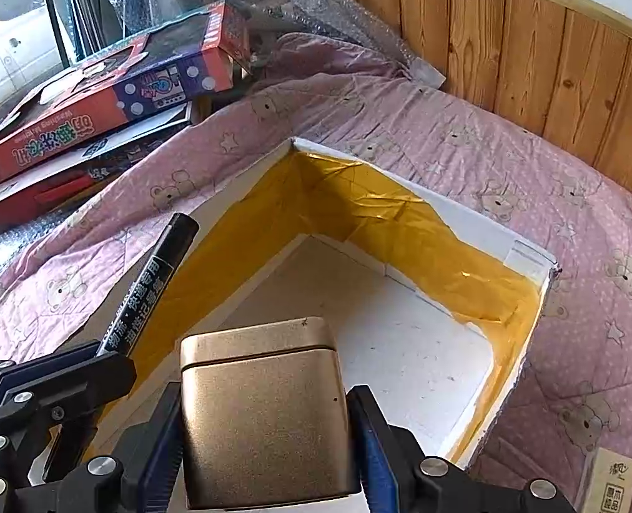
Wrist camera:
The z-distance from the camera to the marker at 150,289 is 0.149 m.
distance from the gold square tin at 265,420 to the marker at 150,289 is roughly 0.085 m
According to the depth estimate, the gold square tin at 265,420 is 0.092 m from the camera.
